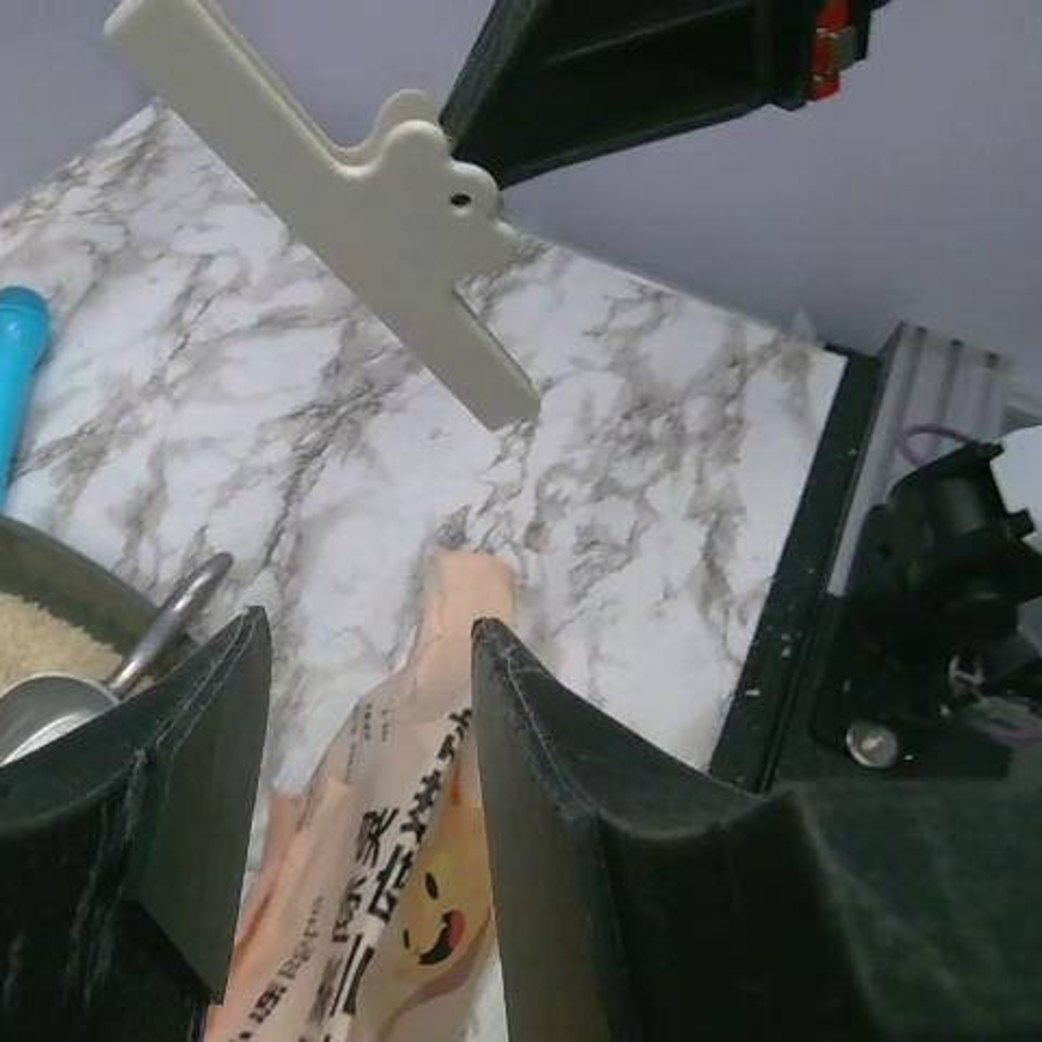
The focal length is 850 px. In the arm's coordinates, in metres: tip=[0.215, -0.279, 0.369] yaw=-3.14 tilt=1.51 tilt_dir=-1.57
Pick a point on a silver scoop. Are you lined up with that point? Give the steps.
Silver scoop: pixel (44, 706)
Going straight down, the gripper lands at: (356, 893)
Offset right in the picture ≈ -0.167 m
Offset up in the picture ≈ 0.117 m
Picture right, in the arm's axes = (cos(yaw), sin(yaw)) = (cos(-3.14), sin(-3.14)) = (-1.000, -0.002)
Picture up, in the arm's axes = (-sin(yaw), cos(yaw)) = (0.002, -1.000)
Move = offset right × picture right + offset up × picture up = -0.167 × (-1.000, -0.002) + 0.117 × (0.002, -1.000) = (0.167, -0.117) m
Goal = tip + move = (0.215, -0.279) + (0.167, -0.117) = (0.382, -0.396) m
Length of the move = √(0.167² + (-0.117)²) = 0.204 m
Lined up (within 0.02 m)? 0.204 ≥ 0.02, so no
